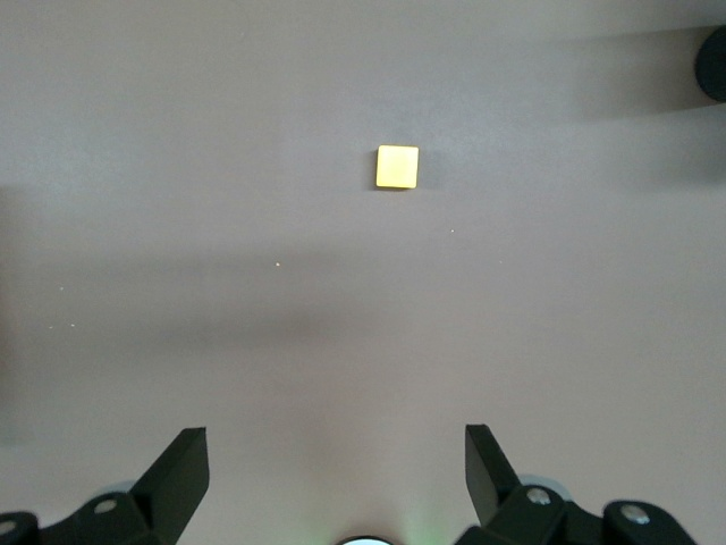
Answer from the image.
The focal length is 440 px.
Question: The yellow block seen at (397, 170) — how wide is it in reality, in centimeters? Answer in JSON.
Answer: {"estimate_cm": 4.8}

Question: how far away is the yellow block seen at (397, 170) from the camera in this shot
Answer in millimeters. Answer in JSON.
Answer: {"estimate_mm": 546}

